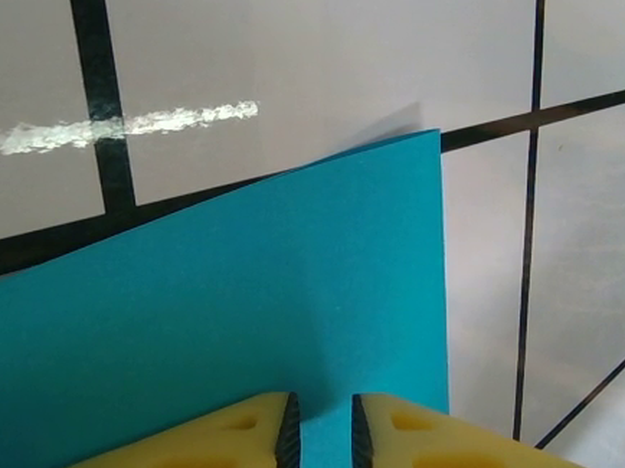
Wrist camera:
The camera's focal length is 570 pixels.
Is the spot at pixel column 592, row 229 set back farther from the camera than the flat paper located at column 221, row 295? (Y/N)
Answer: Y
Does the gap between the lens and the spot at pixel column 174, row 280 exceed 100 mm? (Y/N)
Answer: N
Let me know the depth of the spot at pixel column 174, row 19. A rough figure will do.
Answer: The spot at pixel column 174, row 19 sits about 69 mm away.
Would you say the spot at pixel column 421, row 346 sits under 200 mm away from the camera? (Y/N)
Answer: Y
